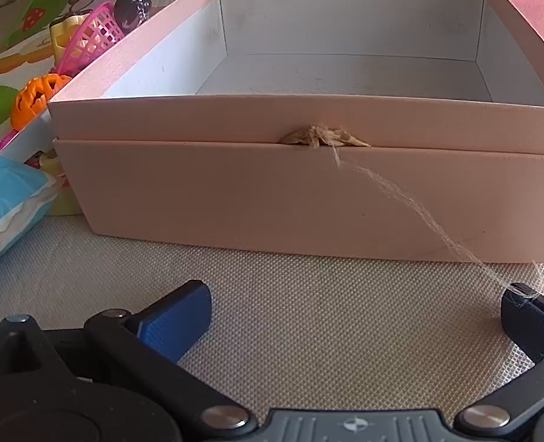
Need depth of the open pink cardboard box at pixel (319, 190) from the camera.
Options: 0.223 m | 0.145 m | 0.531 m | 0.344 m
0.145 m
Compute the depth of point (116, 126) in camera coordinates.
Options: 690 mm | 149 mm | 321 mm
149 mm
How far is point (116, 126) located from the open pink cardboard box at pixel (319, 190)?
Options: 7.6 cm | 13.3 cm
7.6 cm
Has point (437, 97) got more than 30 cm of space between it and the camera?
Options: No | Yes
No
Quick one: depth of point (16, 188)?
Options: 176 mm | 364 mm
176 mm
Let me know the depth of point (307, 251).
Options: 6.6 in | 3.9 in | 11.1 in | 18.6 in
6.6 in
